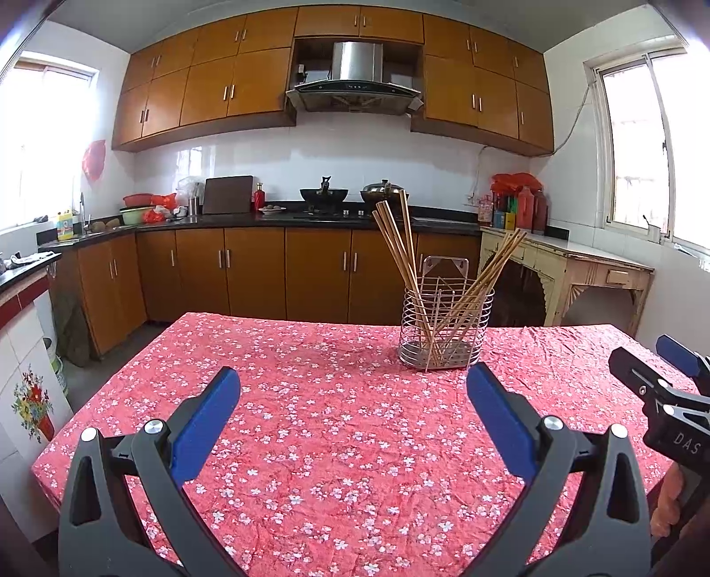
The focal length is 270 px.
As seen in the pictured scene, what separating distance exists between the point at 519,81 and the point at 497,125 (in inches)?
20.72

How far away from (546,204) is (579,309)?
832 mm

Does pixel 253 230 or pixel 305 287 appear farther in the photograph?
pixel 305 287

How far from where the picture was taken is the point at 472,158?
1.879 metres

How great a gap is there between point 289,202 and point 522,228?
174.8 centimetres

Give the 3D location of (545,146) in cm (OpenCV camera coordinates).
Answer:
(145.2, -108.5, 149.9)

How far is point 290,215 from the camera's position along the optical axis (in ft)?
5.421

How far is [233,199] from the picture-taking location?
184.8cm

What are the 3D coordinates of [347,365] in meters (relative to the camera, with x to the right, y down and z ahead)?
(-0.011, 0.120, 0.416)

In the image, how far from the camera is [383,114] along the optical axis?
1.771m

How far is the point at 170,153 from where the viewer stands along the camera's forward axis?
1.765m

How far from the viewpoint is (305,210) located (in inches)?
75.66

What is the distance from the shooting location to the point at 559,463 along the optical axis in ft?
0.152

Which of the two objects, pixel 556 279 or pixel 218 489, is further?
pixel 556 279

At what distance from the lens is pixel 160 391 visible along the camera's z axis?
0.956 feet

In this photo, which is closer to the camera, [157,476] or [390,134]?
[157,476]

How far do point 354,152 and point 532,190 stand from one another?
4.586ft
